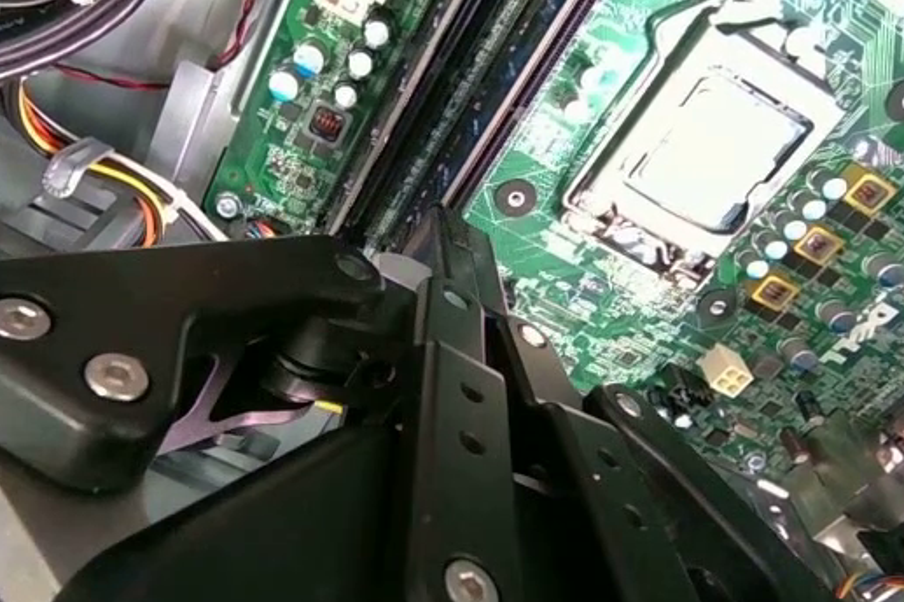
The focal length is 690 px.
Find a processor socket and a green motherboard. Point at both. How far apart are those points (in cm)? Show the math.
Processor socket: at (726, 112), depth ~ 18.1 cm
Green motherboard: at (719, 189), depth ~ 19.3 cm
Offset across the image ~ 1.9 cm
Depth offset = 19.3 - 18.1 = 1.2 cm
Straight-line distance = sqrt(offset across the image**2 + depth offset**2) = sqrt(1.9**2 + 1.2**2) = 2.2 cm
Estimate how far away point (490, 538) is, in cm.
6.9
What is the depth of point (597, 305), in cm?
22.2
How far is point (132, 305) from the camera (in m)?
0.083
